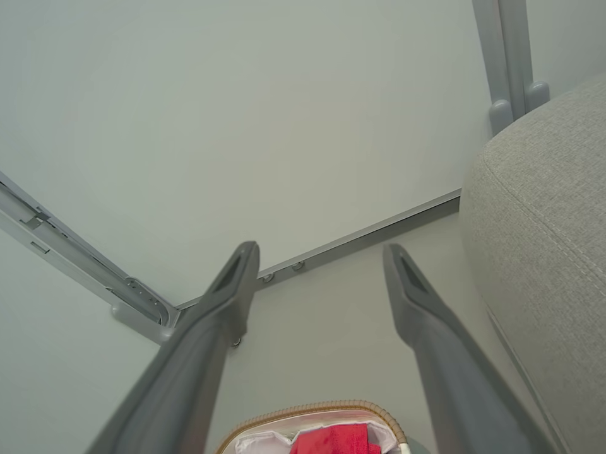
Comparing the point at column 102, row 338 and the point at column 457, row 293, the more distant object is the point at column 102, row 338.
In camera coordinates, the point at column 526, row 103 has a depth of 55.1 centimetres.
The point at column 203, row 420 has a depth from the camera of 6.7 centimetres.
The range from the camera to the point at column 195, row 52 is 51.5 centimetres.
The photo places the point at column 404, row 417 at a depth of 48.5 centimetres.
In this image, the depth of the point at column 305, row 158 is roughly 63.1 centimetres.
